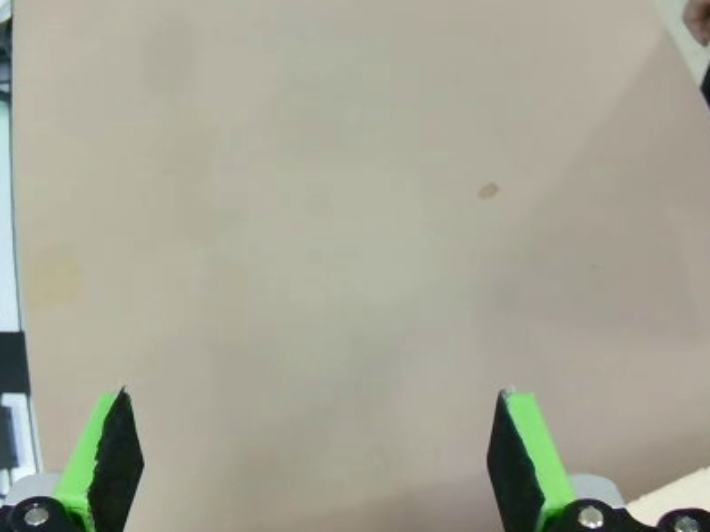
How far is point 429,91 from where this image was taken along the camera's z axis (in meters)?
0.499

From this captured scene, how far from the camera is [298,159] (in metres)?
0.475

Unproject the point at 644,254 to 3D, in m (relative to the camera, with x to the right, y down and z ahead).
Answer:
(0.227, -0.006, 0.472)

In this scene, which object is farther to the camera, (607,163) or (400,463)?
(607,163)

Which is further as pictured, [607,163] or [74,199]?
[607,163]

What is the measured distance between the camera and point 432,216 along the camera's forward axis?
1.538 ft

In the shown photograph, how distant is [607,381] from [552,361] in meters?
0.046

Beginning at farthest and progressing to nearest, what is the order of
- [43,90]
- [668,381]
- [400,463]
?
[43,90] → [668,381] → [400,463]

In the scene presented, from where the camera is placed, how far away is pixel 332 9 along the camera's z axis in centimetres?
51.7

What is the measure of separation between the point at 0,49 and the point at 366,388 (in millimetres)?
556

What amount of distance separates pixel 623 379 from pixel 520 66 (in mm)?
263

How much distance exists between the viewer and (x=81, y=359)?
422mm

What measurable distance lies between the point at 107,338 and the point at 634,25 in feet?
1.723

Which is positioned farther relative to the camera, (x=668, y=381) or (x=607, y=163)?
(x=607, y=163)

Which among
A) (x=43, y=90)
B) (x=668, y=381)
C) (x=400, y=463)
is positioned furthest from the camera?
(x=43, y=90)

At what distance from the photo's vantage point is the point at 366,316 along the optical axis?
0.444 m

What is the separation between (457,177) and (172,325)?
0.235m

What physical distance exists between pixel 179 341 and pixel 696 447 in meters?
0.390

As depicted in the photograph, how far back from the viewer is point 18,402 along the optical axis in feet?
1.766

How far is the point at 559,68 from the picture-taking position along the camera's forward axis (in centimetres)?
51.5

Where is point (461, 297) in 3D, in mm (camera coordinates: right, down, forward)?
(75, 22, 453)

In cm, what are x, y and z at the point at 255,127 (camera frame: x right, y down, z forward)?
(-7.5, -10.5, 48.1)

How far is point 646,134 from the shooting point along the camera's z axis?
50.3 cm
